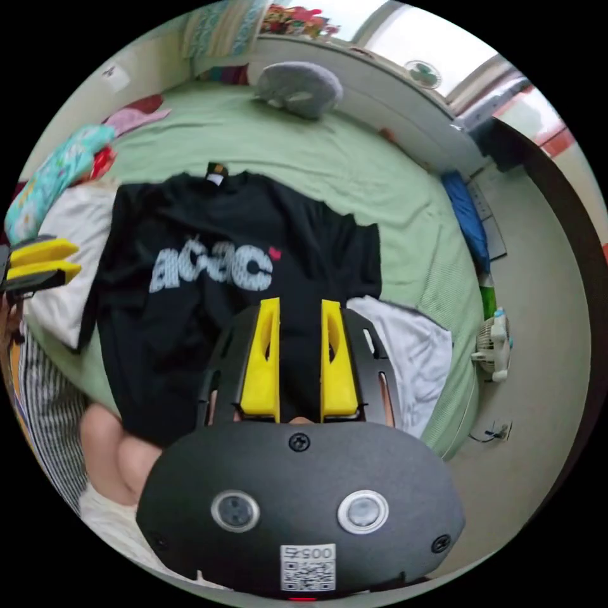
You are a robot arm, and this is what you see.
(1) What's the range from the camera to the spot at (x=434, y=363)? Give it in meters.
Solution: 0.330
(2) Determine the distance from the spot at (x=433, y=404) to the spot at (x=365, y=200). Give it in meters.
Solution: 0.610
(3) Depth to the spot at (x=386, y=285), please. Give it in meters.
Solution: 0.425
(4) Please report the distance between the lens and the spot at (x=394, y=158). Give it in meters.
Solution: 0.681
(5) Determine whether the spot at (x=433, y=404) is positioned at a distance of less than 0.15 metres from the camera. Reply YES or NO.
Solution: NO.
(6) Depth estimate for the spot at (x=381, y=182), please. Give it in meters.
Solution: 0.556
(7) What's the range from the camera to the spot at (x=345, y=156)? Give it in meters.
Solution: 0.543
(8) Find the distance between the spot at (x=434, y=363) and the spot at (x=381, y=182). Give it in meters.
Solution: 0.654
